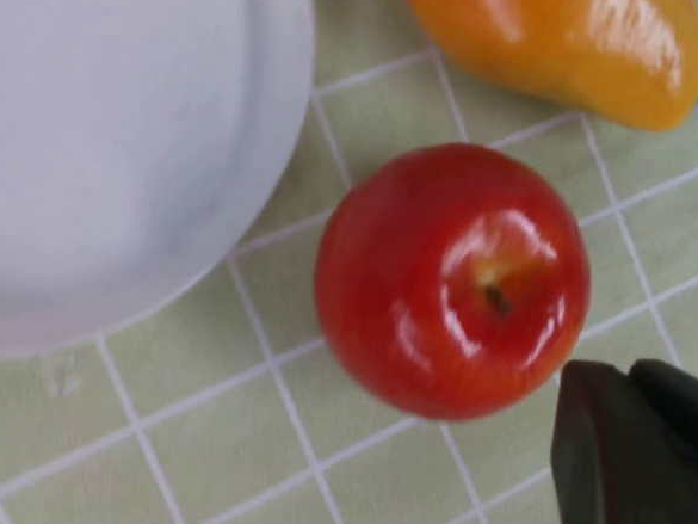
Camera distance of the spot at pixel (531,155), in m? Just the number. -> 0.272
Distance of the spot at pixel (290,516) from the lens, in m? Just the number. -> 0.249
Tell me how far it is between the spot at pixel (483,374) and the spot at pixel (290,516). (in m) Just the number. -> 0.100
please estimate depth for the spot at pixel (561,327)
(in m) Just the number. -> 0.196
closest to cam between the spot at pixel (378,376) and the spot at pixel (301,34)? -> spot at pixel (378,376)
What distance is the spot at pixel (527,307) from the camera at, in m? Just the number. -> 0.193
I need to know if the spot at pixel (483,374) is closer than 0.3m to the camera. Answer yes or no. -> Yes
